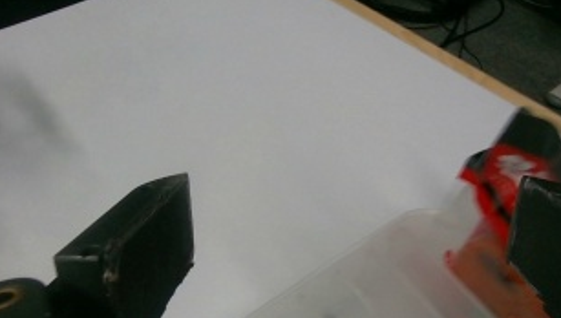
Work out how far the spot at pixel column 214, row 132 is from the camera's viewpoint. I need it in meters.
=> 0.389
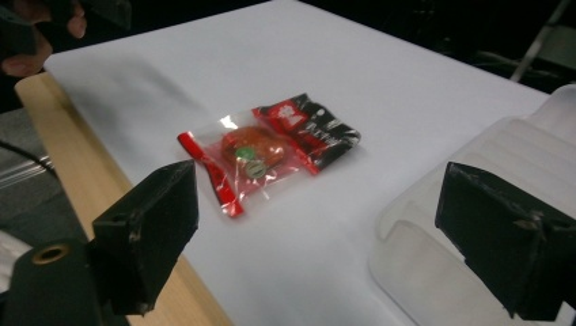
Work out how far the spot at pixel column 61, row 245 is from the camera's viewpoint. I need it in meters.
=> 0.062
